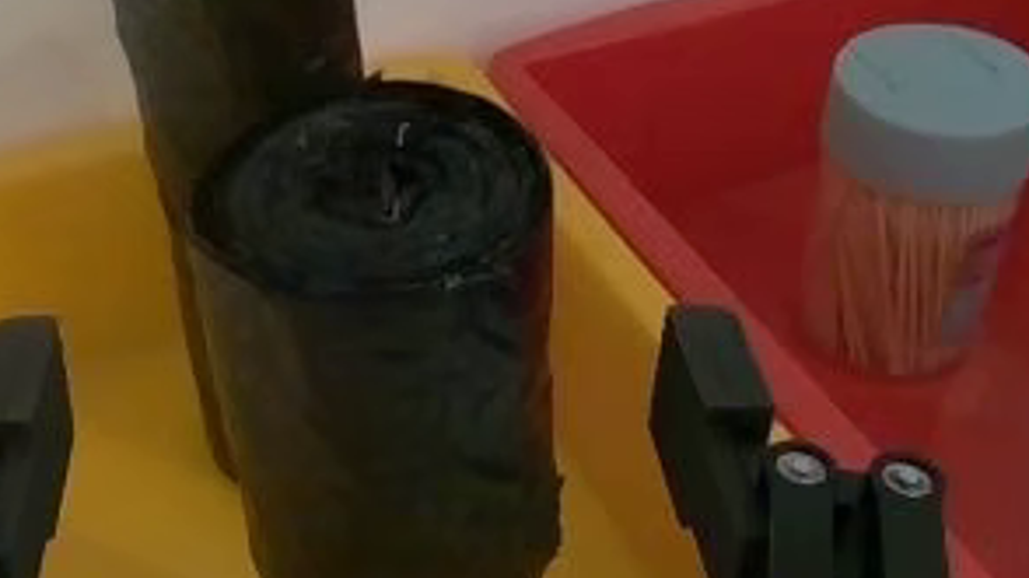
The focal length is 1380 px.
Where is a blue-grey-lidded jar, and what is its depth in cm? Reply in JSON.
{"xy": [936, 110], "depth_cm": 33.4}
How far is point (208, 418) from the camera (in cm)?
35.4
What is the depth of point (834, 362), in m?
0.385
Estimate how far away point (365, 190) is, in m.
0.176
